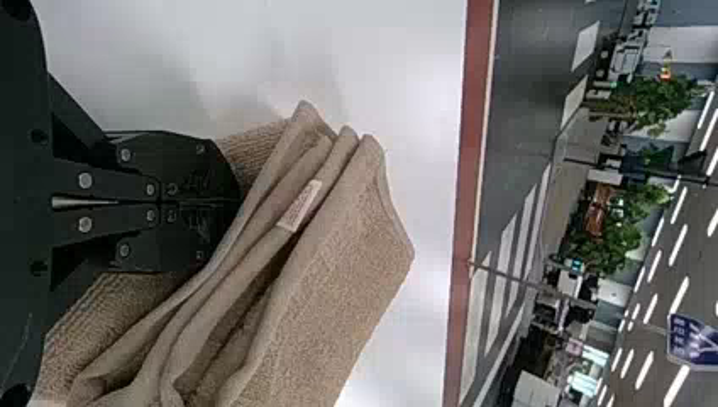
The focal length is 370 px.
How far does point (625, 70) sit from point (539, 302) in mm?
5187

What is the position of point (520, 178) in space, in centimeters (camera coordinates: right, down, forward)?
(198.9, -28.4, 450.6)

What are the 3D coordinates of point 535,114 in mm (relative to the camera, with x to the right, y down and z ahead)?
(2099, -1039, 4335)

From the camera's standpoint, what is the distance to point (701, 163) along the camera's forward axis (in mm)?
5026

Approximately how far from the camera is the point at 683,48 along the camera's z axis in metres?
10.05

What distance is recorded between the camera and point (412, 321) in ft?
1.62

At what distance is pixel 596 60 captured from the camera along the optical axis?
7.43 meters

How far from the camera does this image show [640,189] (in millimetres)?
10095

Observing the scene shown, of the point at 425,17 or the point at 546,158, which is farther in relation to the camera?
the point at 546,158

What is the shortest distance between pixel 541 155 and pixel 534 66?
1.72 m

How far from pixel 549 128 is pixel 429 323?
5487mm

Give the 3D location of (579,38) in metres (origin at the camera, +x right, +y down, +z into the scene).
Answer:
(3.286, -2.438, 5.406)

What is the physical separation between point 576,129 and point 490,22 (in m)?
5.38

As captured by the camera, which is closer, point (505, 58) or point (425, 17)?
point (425, 17)

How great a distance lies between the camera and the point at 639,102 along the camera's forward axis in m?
7.20

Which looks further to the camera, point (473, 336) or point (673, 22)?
point (673, 22)

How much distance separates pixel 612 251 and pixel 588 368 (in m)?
3.17

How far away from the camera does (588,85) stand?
24.624ft

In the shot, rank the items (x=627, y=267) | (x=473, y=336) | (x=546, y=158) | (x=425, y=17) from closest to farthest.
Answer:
1. (x=425, y=17)
2. (x=473, y=336)
3. (x=546, y=158)
4. (x=627, y=267)

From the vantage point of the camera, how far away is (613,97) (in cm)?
739.1

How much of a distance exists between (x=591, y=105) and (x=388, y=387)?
8520 mm

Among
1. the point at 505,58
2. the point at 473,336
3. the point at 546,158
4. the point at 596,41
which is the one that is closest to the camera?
the point at 505,58

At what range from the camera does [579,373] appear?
317.71 inches
